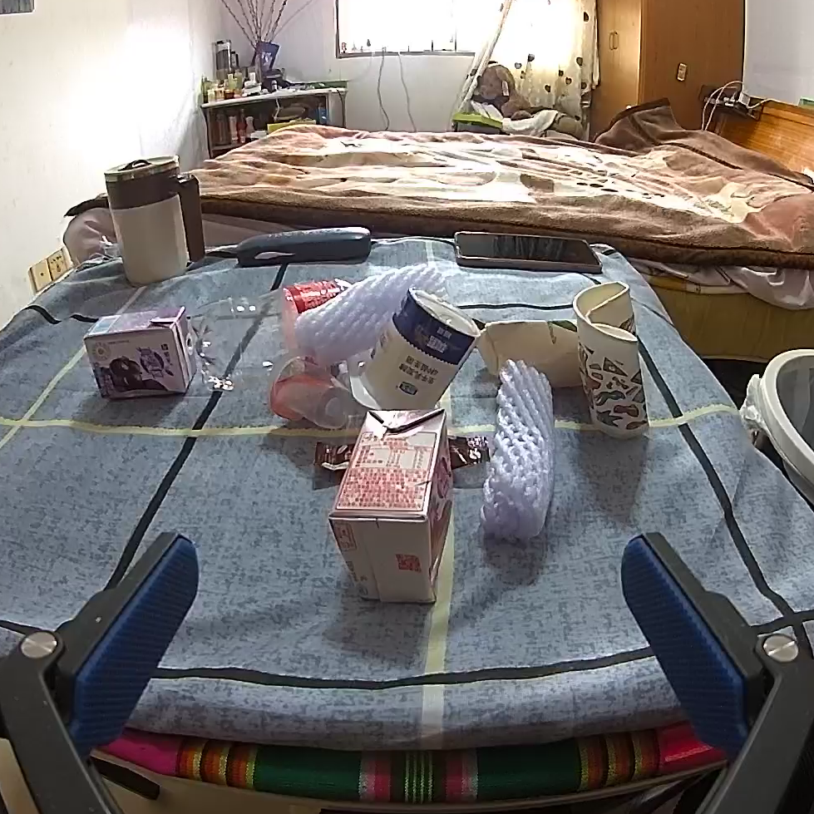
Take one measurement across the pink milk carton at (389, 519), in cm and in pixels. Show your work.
True size ≈ 8.2 cm
Opposite edges: (386, 601), (395, 412)
Size in the image = sqrt((395 - 386)^2 + (601 - 412)^2) = 189 px
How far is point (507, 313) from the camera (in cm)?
42.7
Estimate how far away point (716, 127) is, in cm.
177.2
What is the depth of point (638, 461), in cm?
27.0
